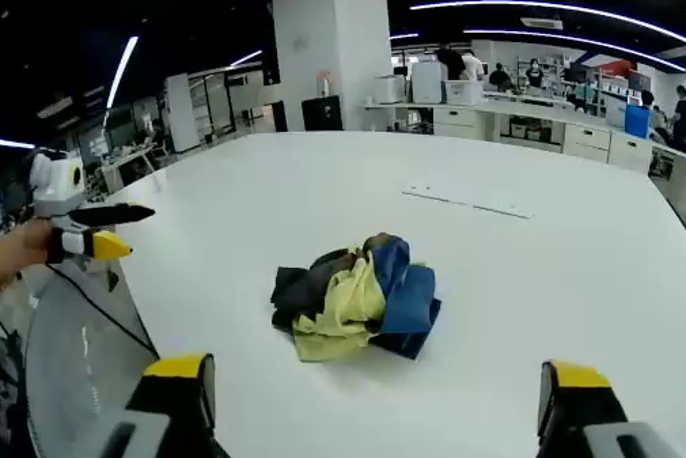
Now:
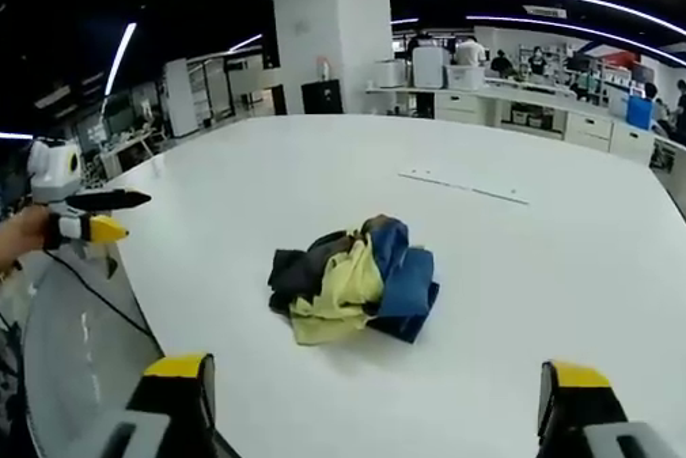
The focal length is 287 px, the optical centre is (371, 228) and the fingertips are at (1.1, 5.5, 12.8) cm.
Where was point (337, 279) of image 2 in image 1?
[339, 296]
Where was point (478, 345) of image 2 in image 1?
[481, 360]
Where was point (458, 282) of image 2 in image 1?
[461, 297]
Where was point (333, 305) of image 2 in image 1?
[336, 322]
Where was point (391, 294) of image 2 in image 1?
[393, 311]
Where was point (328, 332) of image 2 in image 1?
[330, 349]
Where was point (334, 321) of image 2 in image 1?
[337, 338]
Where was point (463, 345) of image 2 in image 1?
[466, 360]
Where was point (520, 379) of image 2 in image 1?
[523, 391]
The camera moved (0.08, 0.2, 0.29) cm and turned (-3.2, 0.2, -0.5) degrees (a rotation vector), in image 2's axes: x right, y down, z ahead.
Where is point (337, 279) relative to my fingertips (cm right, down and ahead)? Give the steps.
Match in image 1: (339, 296)
Lens distortion: small
Corrected for the turn = (339, 296) rotated by (3.2, -0.2, 0.5) degrees = (338, 279)
Shift in x = 338 - 337 = 1 px, too small to triangulate
Depth by eye ≈ 26.4 cm
Right of the camera = (x - centre x) · depth / focal length = (337 - 371) · 26.4 / 287 = -3.1 cm
Down from the camera = (y - centre y) · depth / focal length = (279 - 228) · 26.4 / 287 = 4.7 cm
Offset = (right, down, depth) - fingertips = (-3.1, 4.7, 26.4) - (1.1, 5.5, 12.8) = (-4.2, -0.8, 13.6) cm
Between the fingers? no
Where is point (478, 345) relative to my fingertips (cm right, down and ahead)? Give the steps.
Match in image 1: (481, 360)
Lens distortion: too large to triangulate
Depth by eye ≈ 25.9 cm
Right of the camera ≈ 10.8 cm
Down from the camera ≈ 11.9 cm
Offset = (right, down, depth) - fingertips = (10.8, 11.9, 25.9) - (1.1, 5.5, 12.8) = (9.7, 6.4, 13.1) cm
Between the fingers? no
